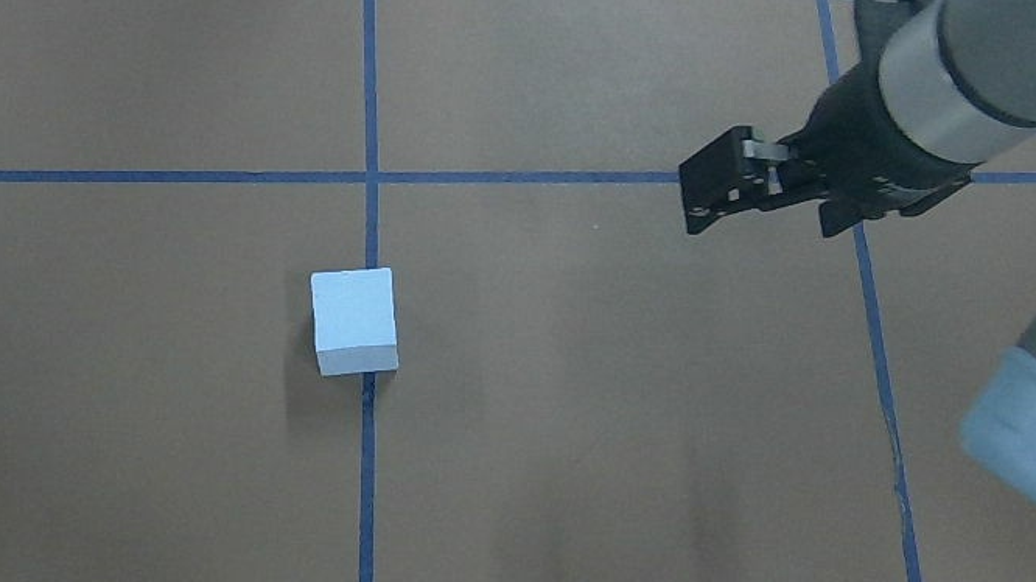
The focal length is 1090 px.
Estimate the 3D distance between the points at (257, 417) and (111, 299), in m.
0.154
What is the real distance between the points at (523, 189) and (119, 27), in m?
0.378
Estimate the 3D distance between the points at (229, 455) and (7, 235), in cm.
26.2
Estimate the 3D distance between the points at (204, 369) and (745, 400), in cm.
41.7
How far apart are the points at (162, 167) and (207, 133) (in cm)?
4.8
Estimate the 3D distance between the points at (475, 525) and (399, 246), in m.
0.230
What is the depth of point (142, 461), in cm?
81.4
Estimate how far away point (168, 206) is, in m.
0.890
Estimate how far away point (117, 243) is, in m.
0.880
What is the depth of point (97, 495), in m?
0.801
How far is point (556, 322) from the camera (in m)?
0.857
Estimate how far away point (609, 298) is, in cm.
86.5
